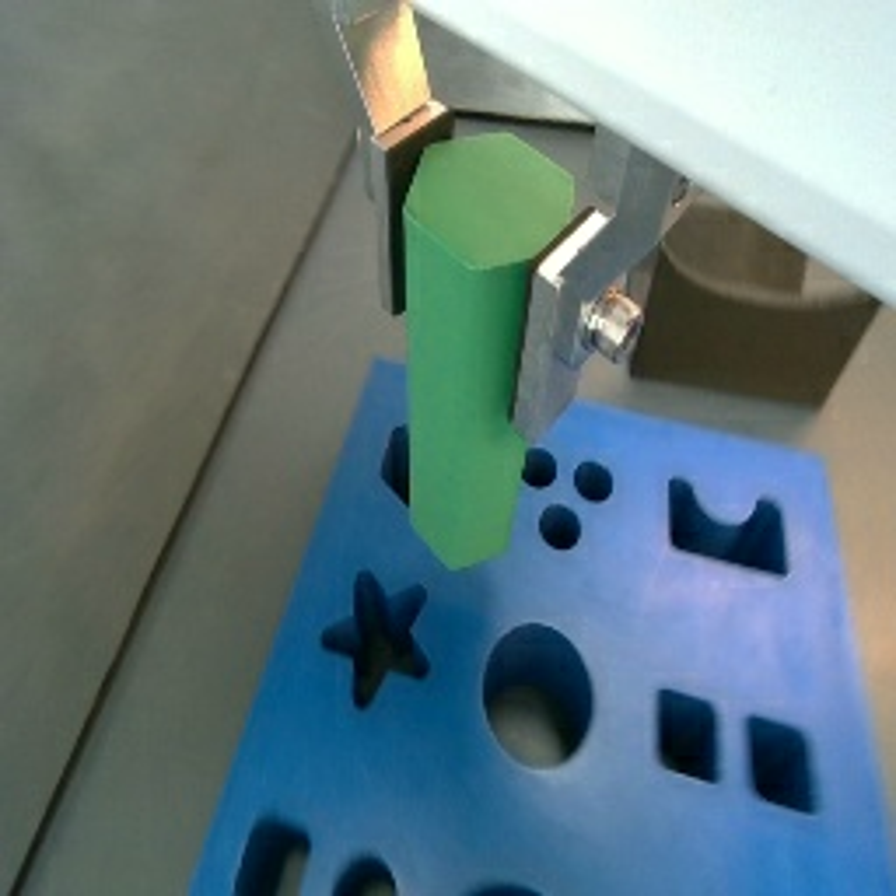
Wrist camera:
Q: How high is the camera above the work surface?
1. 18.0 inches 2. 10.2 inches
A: 2. 10.2 inches
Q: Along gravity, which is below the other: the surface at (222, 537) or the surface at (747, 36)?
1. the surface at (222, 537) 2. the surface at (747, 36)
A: 1. the surface at (222, 537)
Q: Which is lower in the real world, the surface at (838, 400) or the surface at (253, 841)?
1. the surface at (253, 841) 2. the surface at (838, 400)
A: 2. the surface at (838, 400)
